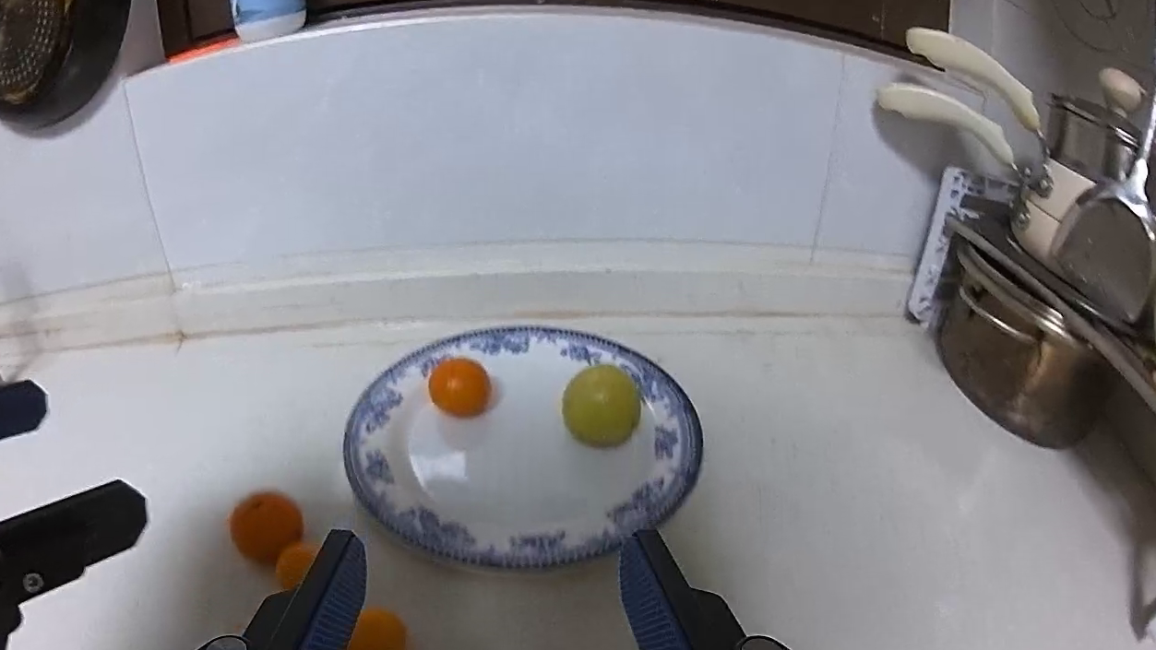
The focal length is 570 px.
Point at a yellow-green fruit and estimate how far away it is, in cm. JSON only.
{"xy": [600, 400], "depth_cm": 32.5}
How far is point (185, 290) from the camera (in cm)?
45.6
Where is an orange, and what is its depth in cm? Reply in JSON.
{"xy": [266, 521], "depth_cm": 26.7}
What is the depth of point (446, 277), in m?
0.448
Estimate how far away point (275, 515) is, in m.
0.270
